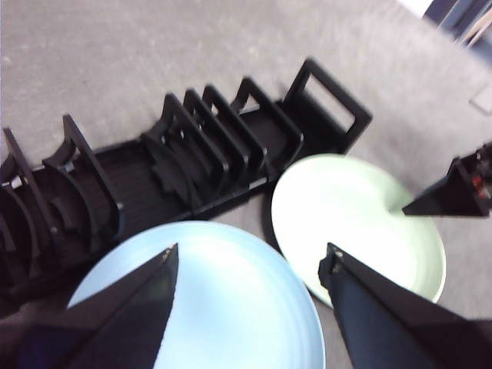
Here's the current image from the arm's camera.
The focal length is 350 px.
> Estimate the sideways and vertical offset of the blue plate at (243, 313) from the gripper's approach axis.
Left 9 millimeters / down 149 millimeters
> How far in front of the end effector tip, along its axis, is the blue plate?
151 millimeters
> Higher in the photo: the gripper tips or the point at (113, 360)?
The gripper tips
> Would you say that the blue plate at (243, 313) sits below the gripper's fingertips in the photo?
Yes
